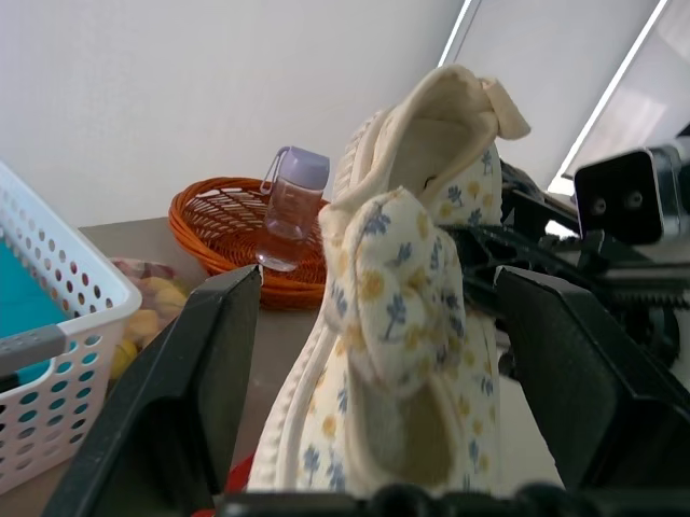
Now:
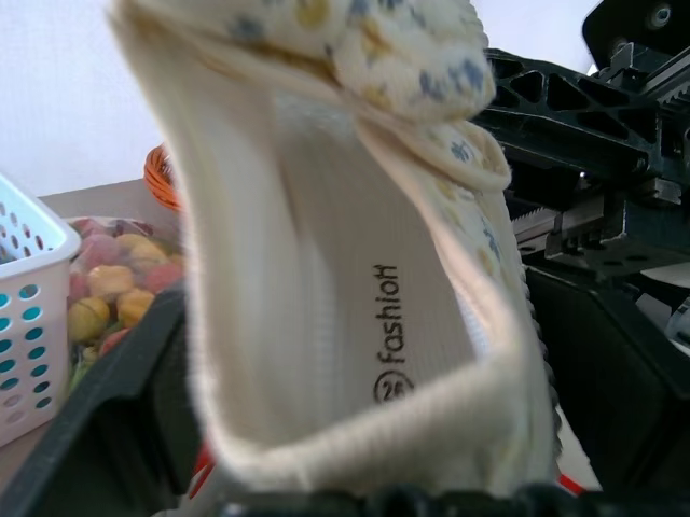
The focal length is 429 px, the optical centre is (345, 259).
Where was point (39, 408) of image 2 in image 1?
[71, 443]
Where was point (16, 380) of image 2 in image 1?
[61, 417]
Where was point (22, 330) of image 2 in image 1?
[78, 372]
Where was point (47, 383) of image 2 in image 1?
[84, 421]
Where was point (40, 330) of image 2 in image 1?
[92, 372]
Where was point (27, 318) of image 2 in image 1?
[85, 362]
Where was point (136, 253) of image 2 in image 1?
[161, 297]
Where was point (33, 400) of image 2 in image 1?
[69, 435]
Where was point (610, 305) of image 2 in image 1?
on the gripper
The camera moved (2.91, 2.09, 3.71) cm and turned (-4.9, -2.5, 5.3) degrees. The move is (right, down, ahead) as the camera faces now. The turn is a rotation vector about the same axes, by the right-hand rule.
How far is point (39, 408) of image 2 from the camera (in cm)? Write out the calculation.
Same point in image 1: (71, 443)
Lens distortion: small
Corrected for the turn = (71, 443) rotated by (4.9, 2.5, -5.3) degrees = (121, 419)
Disparity in x = 121 − 39 = 82 px
Pixels from centre = 121 − 345 = -224 px
Depth = (focal length × move right − pixels from centre × move ahead) ÷ disparity = (429 × 2.91 − (-224) × 3.71) ÷ 82 = (1248.39 − (-831.04)) ÷ 82 = 2079.43 ÷ 82 = 25.4 cm
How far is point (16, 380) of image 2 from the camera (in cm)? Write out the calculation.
Same point in image 1: (61, 417)
Lens distortion: small
Corrected for the turn = (61, 417) rotated by (4.9, 2.5, -5.3) degrees = (108, 396)
Disparity in x = 108 − 16 = 92 px
Pixels from centre = 108 − 345 = -237 px
Depth = (focal length × move right − pixels from centre × move ahead) ÷ disparity = (429 × 2.91 − (-237) × 3.71) ÷ 92 = (1248.39 − (-879.27)) ÷ 92 = 2127.66 ÷ 92 = 23.1 cm
